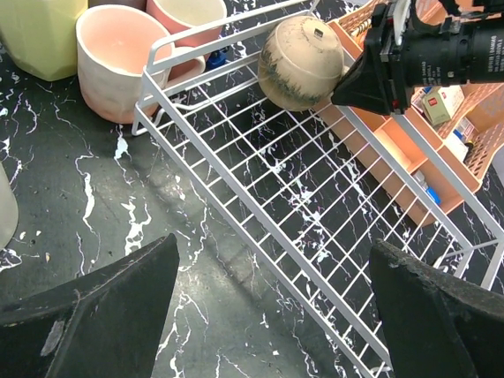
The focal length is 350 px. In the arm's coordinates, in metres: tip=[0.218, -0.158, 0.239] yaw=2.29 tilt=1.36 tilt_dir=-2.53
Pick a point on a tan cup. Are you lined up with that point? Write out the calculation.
Tan cup: at (116, 35)
Spot straight below the gripper: (167, 315)
Offset right in the image: about -0.102 m
Offset up in the image: about 0.253 m
Image right, in the arm's axes = (cos(yaw), sin(yaw)) = (cos(2.29), sin(2.29)) = (-0.659, 0.752)
Image up, in the arm's axes = (-sin(yaw), cos(yaw)) = (-0.752, -0.659)
Move = offset right * image right + offset up * image up = -0.102 * (-0.659, 0.752) + 0.253 * (-0.752, -0.659) = (-0.123, -0.243) m
New position = tip + move = (0.218, -0.158) + (-0.123, -0.243) = (0.095, -0.401) m
Length of the move = sqrt((-0.123)^2 + (-0.243)^2) = 0.272 m
Lined up (within 0.02 m)? 0.272 >= 0.02, so no
